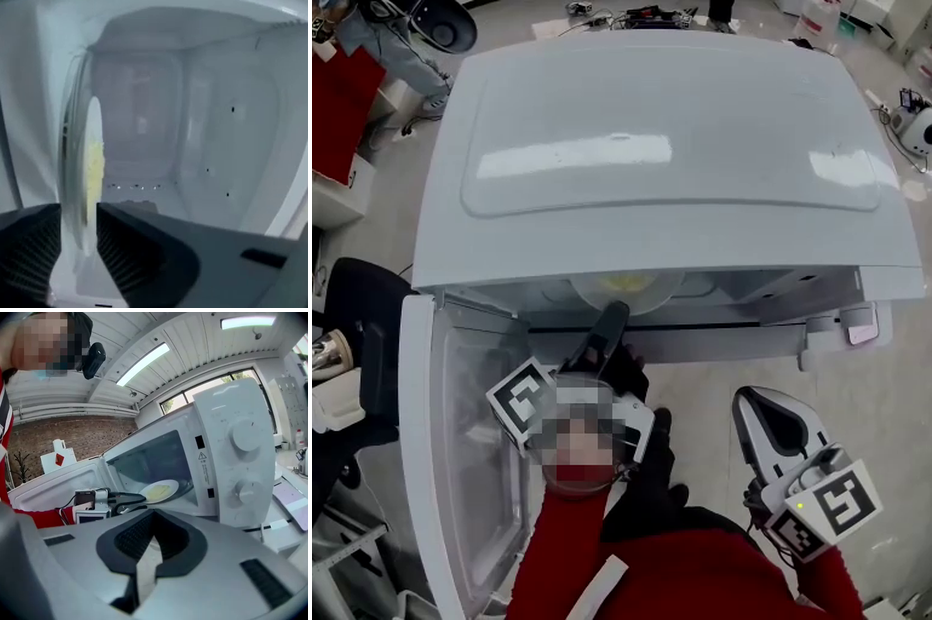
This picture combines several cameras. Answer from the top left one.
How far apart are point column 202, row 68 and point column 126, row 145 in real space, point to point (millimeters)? 182 millimeters
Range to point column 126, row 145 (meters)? 0.324 meters
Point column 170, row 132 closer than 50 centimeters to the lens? Yes
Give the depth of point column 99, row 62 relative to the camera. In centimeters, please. 24.4 centimeters
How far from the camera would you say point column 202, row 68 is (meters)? 0.243 meters
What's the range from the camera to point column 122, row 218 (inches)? 3.2 inches
